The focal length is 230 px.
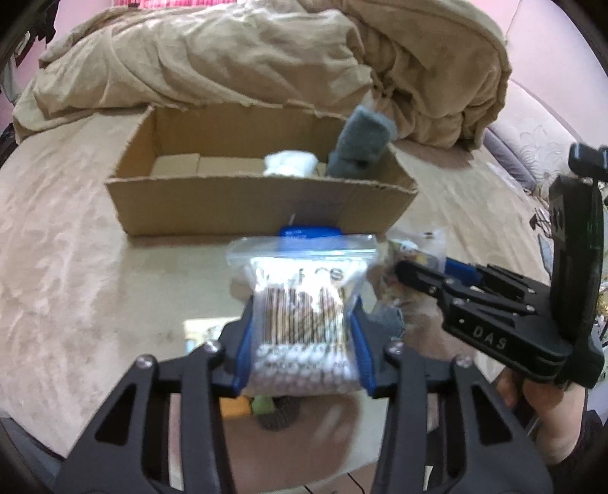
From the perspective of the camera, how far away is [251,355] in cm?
9.0

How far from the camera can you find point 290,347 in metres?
0.091

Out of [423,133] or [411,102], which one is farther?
[423,133]

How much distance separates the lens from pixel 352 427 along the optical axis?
5.22 inches

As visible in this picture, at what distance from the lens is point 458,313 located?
0.098m

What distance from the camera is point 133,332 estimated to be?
12.5 cm

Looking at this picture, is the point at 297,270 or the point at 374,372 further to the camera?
the point at 297,270

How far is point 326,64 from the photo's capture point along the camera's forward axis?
270 millimetres

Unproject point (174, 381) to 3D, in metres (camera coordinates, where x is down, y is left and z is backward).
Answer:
(0.047, 0.044, -0.061)

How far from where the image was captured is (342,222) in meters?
0.199

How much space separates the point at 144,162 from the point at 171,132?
0.047 metres

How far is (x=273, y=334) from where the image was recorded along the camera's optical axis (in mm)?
94

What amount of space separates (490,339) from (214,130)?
28.4cm

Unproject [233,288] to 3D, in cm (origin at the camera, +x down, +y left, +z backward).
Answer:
(3.1, 5.1, -16.5)

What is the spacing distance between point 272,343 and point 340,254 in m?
0.059

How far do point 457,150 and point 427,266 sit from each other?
64.4 cm

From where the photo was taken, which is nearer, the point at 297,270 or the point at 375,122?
the point at 297,270

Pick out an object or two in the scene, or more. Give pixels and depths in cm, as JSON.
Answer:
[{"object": "open cardboard box", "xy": [258, 205], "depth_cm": 16.2}, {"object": "crumpled tan duvet", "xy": [266, 57], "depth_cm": 25.6}, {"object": "grey sock", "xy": [361, 144], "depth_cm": 19.4}, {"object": "white roll", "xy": [289, 163], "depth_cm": 20.7}]
